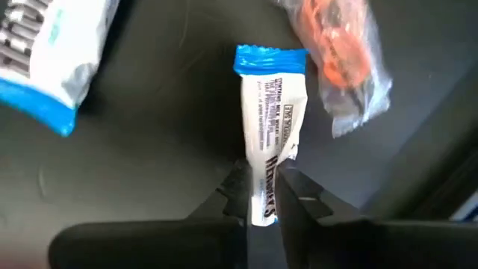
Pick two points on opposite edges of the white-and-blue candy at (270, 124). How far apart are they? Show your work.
Real size ≈ 7.3 cm
Endpoints: (270, 48), (270, 224)
Size in the image = 224 − 48 = 176 px
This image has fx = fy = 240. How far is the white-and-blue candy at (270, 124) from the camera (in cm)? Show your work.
Distance = focal length × real size / size in the image = 240 × 7.3 / 176 = 10.0 cm
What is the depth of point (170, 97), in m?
0.104
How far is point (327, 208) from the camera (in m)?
0.064
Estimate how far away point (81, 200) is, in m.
0.115
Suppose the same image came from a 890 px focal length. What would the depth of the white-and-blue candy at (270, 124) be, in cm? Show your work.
Distance = focal length × real size / size in the image = 890 × 7.3 / 176 = 36.9 cm
